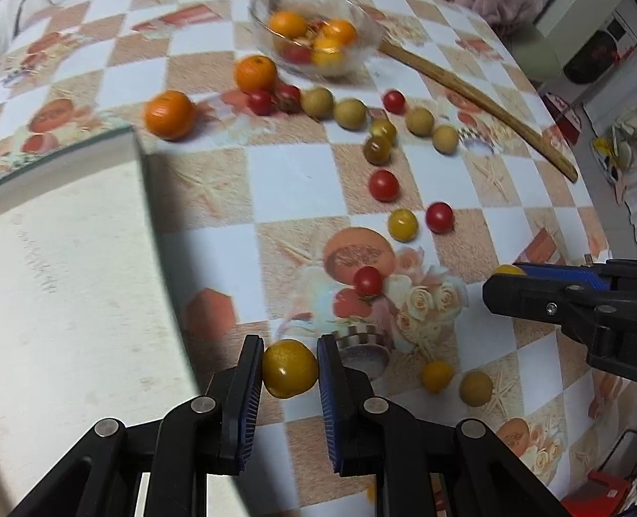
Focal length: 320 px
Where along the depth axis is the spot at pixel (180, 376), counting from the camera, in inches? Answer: Roughly 6.4 in from the viewpoint.
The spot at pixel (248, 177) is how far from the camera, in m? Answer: It's about 0.215 m away.
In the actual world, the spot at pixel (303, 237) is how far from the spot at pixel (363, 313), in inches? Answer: Estimated: 2.5 in.
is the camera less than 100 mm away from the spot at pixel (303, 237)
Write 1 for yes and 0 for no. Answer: 0
